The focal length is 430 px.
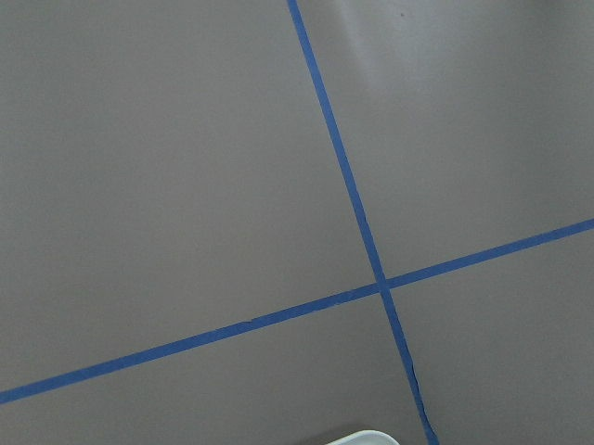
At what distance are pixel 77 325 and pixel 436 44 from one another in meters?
0.47

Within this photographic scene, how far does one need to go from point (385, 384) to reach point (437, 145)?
9.84 inches

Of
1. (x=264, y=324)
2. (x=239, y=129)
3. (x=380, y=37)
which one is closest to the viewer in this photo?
(x=264, y=324)

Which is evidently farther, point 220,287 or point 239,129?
point 239,129

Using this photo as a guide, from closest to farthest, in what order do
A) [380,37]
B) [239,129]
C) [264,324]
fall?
[264,324]
[239,129]
[380,37]

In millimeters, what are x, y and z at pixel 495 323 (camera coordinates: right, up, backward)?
(195, -97, -425)

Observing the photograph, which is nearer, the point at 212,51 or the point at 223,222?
the point at 223,222

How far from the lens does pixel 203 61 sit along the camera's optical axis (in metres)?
0.45

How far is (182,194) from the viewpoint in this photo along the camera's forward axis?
422mm

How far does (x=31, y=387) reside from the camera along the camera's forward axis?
1.222ft

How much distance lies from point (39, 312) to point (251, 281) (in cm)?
19.1

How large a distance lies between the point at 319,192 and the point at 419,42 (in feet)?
0.70

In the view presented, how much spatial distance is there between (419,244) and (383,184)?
7.1cm

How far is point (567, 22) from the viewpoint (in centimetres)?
51.0

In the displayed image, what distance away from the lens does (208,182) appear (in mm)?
427

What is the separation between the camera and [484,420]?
404mm

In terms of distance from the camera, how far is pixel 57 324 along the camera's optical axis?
38.5 cm

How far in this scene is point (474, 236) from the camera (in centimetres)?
44.2

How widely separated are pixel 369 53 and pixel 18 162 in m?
0.38

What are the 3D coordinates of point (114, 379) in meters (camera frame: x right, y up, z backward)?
(-0.161, -0.137, -0.381)

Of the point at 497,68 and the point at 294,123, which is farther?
the point at 497,68

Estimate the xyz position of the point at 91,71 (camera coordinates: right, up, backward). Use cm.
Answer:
(-21.0, 15.6, -43.9)

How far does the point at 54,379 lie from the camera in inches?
14.79
